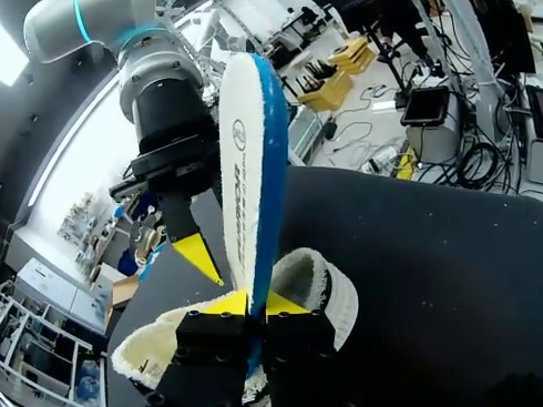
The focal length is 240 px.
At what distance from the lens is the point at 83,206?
354.1 cm

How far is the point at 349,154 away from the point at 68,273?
481.2 centimetres

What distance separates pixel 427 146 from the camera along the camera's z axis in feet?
2.587

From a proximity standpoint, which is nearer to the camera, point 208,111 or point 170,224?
point 170,224

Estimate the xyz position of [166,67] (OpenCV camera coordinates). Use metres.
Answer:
(-0.101, -0.136, 0.186)

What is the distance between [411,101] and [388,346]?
103.0cm

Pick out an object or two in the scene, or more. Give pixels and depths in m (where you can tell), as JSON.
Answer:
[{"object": "shoe", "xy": [327, 277], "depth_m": 0.135}, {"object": "insole", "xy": [247, 158]}]

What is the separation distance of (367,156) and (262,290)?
4.812 feet

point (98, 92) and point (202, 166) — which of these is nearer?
point (202, 166)

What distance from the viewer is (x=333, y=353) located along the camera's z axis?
0.067 meters

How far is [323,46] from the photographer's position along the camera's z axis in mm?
3889

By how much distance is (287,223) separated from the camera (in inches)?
11.42

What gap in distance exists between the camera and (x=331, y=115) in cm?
191.7

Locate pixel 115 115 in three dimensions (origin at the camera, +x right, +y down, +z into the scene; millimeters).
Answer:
(-2965, -1711, 3557)

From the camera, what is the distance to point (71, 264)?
328.6 centimetres

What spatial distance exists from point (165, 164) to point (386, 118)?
1680 millimetres

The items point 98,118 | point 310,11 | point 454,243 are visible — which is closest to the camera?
point 454,243

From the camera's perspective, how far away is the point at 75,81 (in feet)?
8.973
